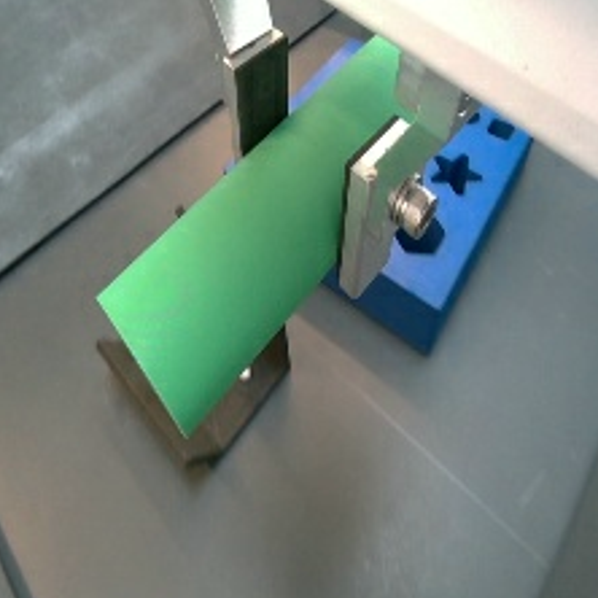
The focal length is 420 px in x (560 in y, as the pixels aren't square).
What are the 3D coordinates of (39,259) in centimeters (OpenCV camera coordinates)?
(-28.2, -3.2, 44.5)

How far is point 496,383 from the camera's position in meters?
0.34

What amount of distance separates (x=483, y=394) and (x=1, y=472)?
0.39 m

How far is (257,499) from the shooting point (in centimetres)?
30.9

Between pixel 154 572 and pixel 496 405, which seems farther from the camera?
pixel 496 405

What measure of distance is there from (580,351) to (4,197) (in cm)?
56.6

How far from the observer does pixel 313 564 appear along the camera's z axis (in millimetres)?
286

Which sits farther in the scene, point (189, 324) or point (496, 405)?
point (496, 405)

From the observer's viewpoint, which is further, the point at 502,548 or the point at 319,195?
the point at 502,548

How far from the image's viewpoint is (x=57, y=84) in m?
0.47

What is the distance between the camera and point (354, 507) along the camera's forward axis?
0.992 feet

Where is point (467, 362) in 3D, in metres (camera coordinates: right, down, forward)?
(0.140, 0.039, 0.351)

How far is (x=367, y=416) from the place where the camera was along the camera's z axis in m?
0.34

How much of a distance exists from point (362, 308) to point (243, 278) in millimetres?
276

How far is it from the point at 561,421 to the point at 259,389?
0.764ft

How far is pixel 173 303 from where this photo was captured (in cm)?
10.7

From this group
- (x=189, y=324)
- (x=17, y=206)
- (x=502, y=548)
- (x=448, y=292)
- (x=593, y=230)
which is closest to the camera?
(x=189, y=324)

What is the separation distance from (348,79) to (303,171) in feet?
0.12

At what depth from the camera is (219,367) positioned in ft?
0.37

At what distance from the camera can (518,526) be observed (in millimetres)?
288

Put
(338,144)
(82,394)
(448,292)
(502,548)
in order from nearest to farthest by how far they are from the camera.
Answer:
(338,144) → (502,548) → (448,292) → (82,394)

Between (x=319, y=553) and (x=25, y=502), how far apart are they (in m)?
0.23

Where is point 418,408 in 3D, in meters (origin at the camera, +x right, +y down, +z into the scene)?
(0.095, 0.065, 0.335)
